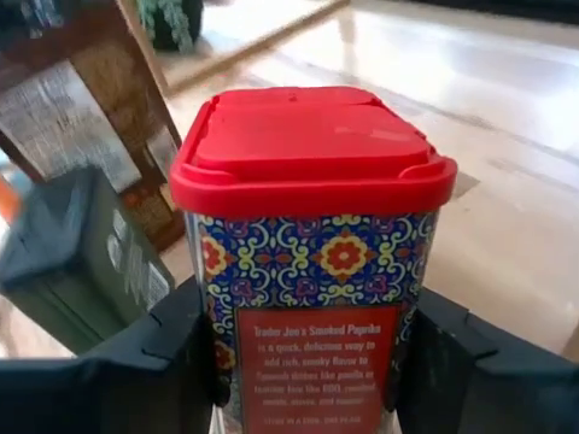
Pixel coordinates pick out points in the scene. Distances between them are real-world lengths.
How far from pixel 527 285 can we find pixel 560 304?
0.013 metres

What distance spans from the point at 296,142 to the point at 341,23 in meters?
0.410

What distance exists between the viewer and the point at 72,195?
146 millimetres

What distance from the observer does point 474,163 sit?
0.769 feet

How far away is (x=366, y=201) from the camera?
59mm

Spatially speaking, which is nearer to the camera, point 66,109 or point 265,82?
point 66,109

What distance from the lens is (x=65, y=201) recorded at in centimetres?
14.4

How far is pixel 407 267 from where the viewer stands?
0.066 meters

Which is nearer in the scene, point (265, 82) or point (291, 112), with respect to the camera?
point (291, 112)

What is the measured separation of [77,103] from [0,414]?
171 millimetres

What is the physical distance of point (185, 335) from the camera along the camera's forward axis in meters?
0.064

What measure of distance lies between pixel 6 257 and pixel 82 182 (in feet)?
0.134

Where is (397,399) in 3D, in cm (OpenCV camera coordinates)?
(2.2, 3.8, 8.4)

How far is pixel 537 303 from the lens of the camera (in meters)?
0.170

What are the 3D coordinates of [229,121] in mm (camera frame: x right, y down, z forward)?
(-11, -18, 74)

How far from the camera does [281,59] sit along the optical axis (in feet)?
1.271

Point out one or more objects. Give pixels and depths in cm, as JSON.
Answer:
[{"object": "red-lidded spice tin", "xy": [314, 229], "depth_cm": 6.1}]

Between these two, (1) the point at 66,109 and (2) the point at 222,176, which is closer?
(2) the point at 222,176
